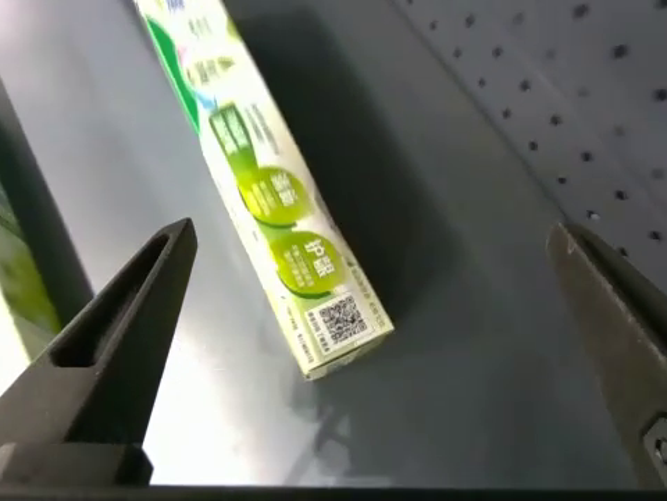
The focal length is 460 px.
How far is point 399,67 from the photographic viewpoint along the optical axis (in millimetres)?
290

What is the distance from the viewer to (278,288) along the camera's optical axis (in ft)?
0.605

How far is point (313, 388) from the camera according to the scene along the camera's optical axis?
0.219 m

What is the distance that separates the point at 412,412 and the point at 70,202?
0.671 ft

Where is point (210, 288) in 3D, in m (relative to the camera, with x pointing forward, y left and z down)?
(0.230, 0.061, 0.019)

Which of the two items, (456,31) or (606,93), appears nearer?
(606,93)

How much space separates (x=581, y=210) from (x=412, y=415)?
0.144 metres

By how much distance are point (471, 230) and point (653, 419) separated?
0.594ft

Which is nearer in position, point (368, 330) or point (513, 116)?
point (368, 330)

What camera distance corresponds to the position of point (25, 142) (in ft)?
0.825

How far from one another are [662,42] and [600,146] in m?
0.052

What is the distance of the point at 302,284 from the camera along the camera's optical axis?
0.182m

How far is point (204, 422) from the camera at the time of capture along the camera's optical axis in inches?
8.23

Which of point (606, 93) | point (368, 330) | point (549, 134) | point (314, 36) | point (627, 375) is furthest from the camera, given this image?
point (314, 36)

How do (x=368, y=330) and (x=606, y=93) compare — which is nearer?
(x=368, y=330)

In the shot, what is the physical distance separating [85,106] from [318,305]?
19.0cm

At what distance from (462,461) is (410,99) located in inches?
8.00

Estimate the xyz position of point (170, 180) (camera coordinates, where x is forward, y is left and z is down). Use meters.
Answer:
(0.250, 0.089, -0.038)

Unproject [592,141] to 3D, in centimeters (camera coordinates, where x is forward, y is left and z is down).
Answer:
(22.7, -12.8, -5.4)

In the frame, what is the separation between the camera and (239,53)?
21.9 cm

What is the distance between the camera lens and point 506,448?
8.57 inches

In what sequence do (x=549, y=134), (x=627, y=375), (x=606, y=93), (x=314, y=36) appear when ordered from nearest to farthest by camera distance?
(x=627, y=375) → (x=606, y=93) → (x=549, y=134) → (x=314, y=36)

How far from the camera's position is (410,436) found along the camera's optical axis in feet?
0.708
